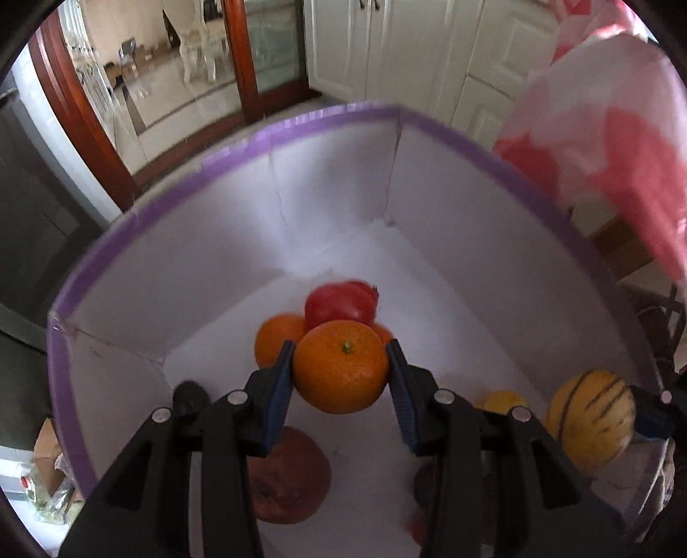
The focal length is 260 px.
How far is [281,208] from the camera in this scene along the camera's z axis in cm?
15.9

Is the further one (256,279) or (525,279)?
(256,279)

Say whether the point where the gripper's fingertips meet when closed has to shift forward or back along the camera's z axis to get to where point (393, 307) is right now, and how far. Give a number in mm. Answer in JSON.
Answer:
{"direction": "forward", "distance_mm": 64}

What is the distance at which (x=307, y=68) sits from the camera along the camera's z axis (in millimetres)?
941

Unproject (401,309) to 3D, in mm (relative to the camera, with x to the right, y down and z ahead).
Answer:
(43, 20, 194)

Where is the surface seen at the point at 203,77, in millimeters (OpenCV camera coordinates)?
(-1133, -1666, 1422)

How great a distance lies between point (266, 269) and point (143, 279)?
0.091m

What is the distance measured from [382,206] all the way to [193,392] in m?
0.203

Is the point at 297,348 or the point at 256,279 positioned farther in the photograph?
the point at 256,279

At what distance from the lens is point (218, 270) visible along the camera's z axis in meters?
0.158

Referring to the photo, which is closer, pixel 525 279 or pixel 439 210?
pixel 525 279

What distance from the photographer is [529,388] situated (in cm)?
16.4

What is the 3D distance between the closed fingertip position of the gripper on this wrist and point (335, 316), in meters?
0.019

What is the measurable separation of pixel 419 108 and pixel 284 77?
78.6 centimetres

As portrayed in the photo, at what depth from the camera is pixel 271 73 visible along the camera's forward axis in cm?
97.4

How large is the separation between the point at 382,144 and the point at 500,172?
78mm

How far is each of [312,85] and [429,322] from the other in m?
1.301

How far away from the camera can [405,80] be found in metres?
0.673

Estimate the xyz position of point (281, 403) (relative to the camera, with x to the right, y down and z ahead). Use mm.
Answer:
(-22, 42, 85)

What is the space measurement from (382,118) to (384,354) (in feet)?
0.431

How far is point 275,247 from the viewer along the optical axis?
180 millimetres

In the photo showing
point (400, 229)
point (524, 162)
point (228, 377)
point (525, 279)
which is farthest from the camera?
point (400, 229)

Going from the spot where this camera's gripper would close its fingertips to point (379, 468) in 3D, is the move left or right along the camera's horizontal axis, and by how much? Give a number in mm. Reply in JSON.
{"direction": "right", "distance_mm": 24}

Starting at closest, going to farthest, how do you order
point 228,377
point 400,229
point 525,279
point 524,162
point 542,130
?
point 542,130, point 524,162, point 525,279, point 228,377, point 400,229

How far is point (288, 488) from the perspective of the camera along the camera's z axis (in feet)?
0.318

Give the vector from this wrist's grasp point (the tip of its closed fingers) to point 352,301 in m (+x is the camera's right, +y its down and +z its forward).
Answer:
(0.005, -0.025, 0.006)

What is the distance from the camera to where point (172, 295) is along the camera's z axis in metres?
0.141
